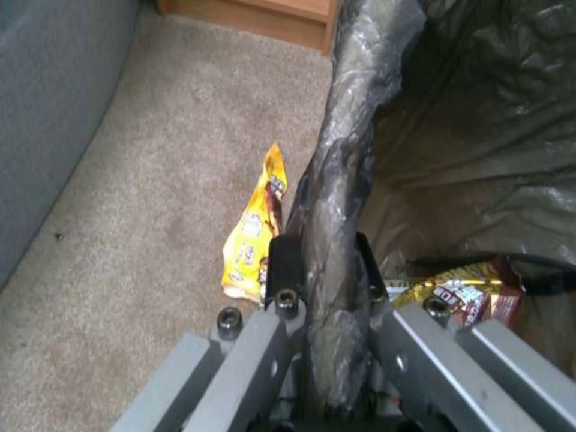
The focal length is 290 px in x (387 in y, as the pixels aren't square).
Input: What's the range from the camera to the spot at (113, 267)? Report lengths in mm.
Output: 437mm
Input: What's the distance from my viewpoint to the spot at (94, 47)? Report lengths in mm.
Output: 490mm
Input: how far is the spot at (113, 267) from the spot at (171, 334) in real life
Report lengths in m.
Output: 0.12m
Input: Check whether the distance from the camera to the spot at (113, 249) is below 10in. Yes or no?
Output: no
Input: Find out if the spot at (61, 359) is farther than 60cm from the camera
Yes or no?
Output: no
